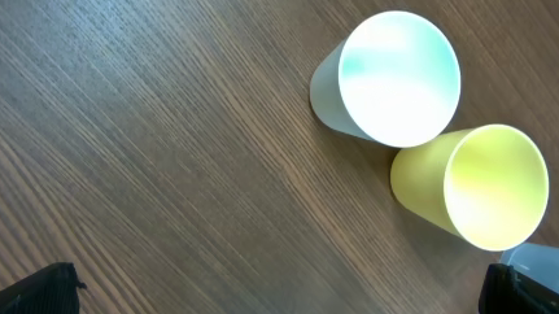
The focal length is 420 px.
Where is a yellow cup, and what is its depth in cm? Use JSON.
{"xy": [470, 179], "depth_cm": 31.0}
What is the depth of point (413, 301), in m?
0.331
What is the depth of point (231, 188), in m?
0.296
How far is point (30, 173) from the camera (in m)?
0.264
